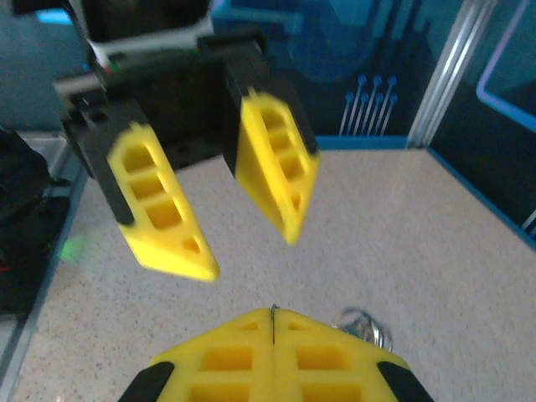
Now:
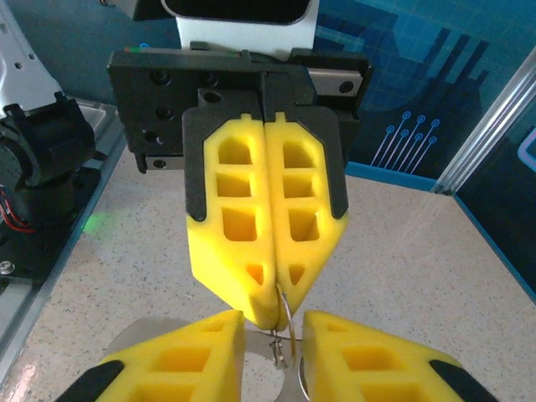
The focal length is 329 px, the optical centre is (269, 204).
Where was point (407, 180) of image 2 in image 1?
[378, 142]
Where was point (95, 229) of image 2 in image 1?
[72, 253]
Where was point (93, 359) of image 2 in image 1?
[88, 376]
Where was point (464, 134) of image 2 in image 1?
[423, 86]
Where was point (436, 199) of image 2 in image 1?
[409, 155]
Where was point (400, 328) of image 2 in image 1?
[386, 286]
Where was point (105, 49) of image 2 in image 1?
[49, 78]
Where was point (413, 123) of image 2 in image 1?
[370, 85]
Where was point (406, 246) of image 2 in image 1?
[383, 207]
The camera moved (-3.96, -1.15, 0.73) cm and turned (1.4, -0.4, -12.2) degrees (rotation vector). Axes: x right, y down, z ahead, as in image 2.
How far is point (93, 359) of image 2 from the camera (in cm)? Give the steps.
Same point in image 1: (88, 376)
Lens distortion: small
Corrected for the turn = (88, 376) rotated by (-1.4, 0.4, 12.2) degrees = (56, 343)
Shift in x = 56 − 93 = -37 px
Pixels from centre = 56 − 269 = -213 px
Depth = (focal length × move right − pixels from centre × move ahead) ÷ shift = (329 × (-3.96) − (-213) × 0.73) ÷ (-37) = (-1302.84 − (-155.49)) ÷ (-37) = -1147.35 ÷ (-37) = 31.0 cm
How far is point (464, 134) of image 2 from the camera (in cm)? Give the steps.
Same point in image 1: (423, 86)
Lens distortion: small
Corrected for the turn = (423, 86) rotated by (-1.4, 0.4, 12.2) degrees = (445, 130)
Shift in x = 445 − 464 = -19 px
Pixels from centre = 445 − 269 = 176 px
Depth = (focal length × move right − pixels from centre × move ahead) ÷ shift = (329 × (-3.96) − 176 × 0.73) ÷ (-19) = (-1302.84 − 128.48) ÷ (-19) = -1431.32 ÷ (-19) = 75.3 cm
